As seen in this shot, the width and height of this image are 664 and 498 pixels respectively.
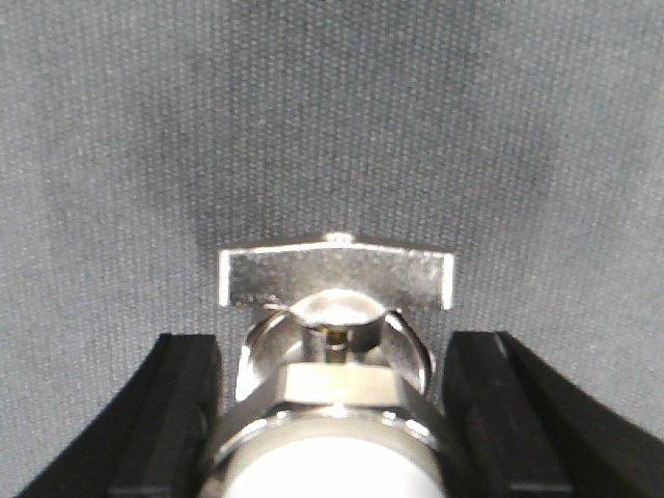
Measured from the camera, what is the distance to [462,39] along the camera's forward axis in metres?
0.142

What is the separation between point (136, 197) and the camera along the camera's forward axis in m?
0.154

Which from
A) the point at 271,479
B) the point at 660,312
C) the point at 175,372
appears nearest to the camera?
the point at 271,479

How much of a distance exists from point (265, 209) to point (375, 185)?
3.4 cm

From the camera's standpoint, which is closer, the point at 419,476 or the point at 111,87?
the point at 419,476

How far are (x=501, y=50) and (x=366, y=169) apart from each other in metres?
0.049

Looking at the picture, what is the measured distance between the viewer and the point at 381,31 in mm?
141

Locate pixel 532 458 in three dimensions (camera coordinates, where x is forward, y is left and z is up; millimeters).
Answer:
(79, -31, -34)

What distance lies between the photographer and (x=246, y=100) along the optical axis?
0.145 meters

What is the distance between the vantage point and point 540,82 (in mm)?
145

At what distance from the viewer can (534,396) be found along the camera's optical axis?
0.091 m

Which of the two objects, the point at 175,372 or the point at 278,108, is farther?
the point at 278,108

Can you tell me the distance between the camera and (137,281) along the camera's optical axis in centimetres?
16.2

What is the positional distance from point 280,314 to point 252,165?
46 millimetres

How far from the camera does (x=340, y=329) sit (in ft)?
0.352

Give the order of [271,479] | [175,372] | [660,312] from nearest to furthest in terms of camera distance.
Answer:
[271,479] → [175,372] → [660,312]

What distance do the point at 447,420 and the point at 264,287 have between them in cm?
4.6

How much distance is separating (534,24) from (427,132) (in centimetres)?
4.0

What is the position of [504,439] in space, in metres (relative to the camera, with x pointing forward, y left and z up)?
(0.083, -0.028, -0.033)

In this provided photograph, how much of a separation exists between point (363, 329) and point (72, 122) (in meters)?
0.103

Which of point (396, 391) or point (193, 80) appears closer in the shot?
point (396, 391)

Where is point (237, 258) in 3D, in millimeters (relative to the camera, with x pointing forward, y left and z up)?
(111, 20, -6)

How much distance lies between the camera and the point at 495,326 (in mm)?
168
